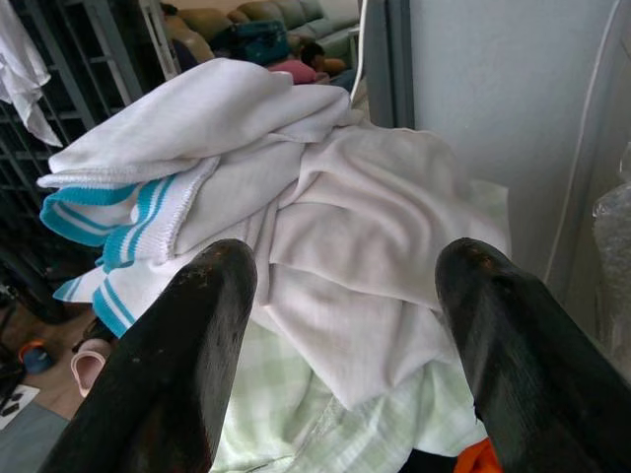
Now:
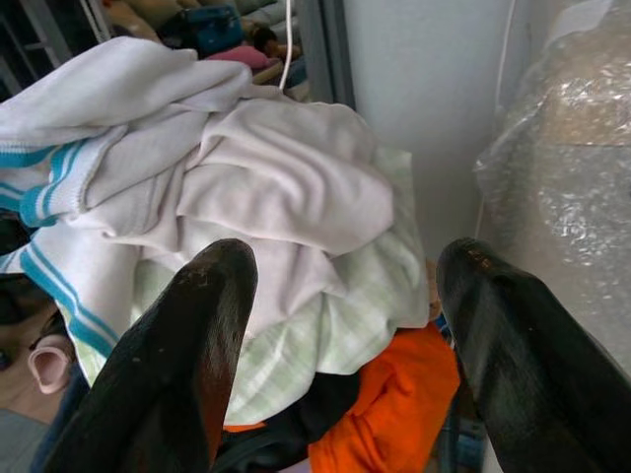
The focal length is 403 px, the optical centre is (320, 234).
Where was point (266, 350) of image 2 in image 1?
[360, 423]
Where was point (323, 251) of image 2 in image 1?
[432, 310]
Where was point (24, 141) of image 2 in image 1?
[115, 176]
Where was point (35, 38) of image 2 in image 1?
[99, 52]
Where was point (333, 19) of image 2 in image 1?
[401, 36]
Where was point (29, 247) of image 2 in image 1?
[103, 287]
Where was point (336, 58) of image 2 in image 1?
[401, 76]
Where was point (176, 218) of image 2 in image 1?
[269, 266]
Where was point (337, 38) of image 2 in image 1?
[403, 56]
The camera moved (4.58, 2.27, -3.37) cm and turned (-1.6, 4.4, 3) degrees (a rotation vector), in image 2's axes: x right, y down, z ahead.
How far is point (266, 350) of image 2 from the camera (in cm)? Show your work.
In image 1: (360, 423)
Lens distortion: small
Without the rotation = (360, 423) rotated by (1.6, -4.4, -3) degrees = (338, 407)
Disparity in x = 338 - 266 = 72 px
Pixels from centre = 338 - 320 = 18 px
Depth = (focal length × move right - pixels from centre × move ahead) / disparity = (403 × 4.58 - 18 × (-3.37)) / 72 = (1845.74 - (-60.66)) / 72 = 1906.4 / 72 = 26.5 cm
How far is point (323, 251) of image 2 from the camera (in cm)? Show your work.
In image 1: (432, 310)
Lens distortion: small
Without the rotation = (432, 310) rotated by (1.6, -4.4, -3) degrees = (402, 292)
Disparity in x = 402 - 323 = 79 px
Pixels from centre = 402 - 320 = 82 px
Depth = (focal length × move right - pixels from centre × move ahead) / disparity = (403 × 4.58 - 82 × (-3.37)) / 79 = (1845.74 - (-276.34)) / 79 = 2122.08 / 79 = 26.9 cm
